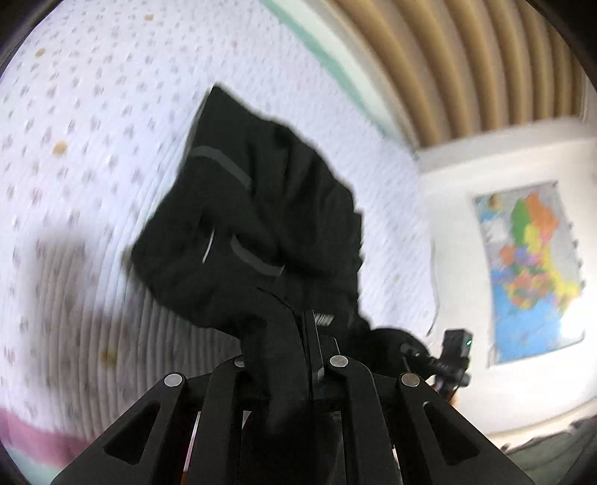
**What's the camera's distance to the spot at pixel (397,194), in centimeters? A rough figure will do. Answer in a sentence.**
From where the picture was taken, the spot at pixel (397,194) is about 88 cm away.

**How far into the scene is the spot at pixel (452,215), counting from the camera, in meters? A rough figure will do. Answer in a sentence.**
The z-distance from the camera to the spot at pixel (452,215) is 1.04 m.

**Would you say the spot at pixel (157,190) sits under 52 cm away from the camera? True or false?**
True.

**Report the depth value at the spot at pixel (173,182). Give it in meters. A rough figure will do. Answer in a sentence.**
The spot at pixel (173,182) appears at a camera distance of 0.23 m.

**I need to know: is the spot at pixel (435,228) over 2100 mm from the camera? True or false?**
False.

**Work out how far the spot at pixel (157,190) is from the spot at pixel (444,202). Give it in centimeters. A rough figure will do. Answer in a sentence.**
The segment joining the spot at pixel (157,190) and the spot at pixel (444,202) has a length of 134 cm.

